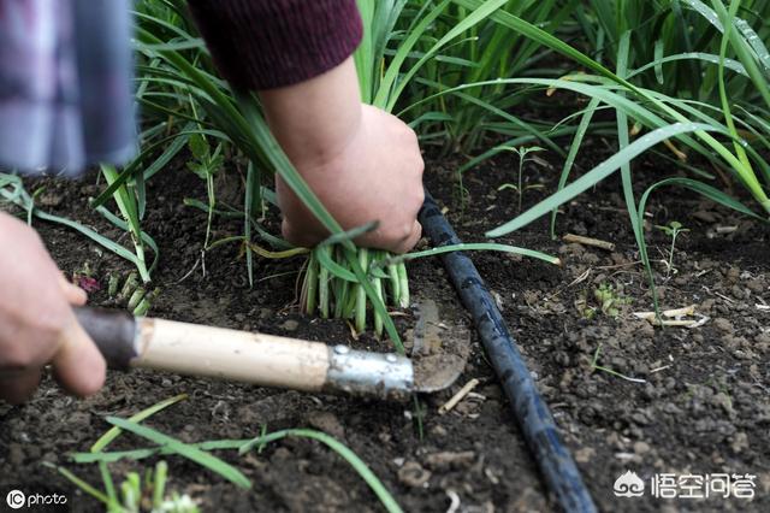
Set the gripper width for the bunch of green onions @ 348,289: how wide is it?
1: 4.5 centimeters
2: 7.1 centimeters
2
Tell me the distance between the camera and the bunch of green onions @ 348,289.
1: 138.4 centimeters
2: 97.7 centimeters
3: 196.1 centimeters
2
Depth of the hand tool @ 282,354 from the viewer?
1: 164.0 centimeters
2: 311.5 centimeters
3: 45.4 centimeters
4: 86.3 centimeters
4
